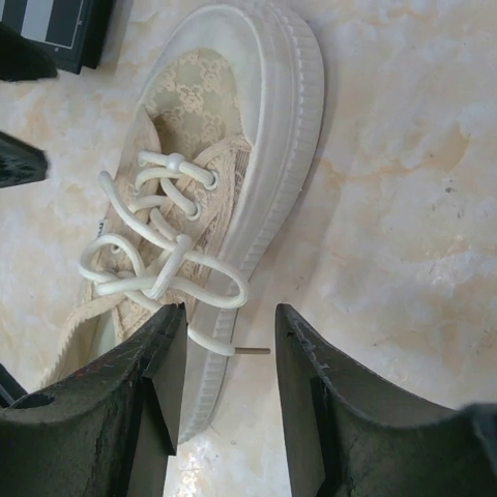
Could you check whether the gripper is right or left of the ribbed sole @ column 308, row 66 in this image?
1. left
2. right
1
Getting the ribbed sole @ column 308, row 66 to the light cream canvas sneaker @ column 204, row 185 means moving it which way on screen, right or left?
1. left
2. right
1
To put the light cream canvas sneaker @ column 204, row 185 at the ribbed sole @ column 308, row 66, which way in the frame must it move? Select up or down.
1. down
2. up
2
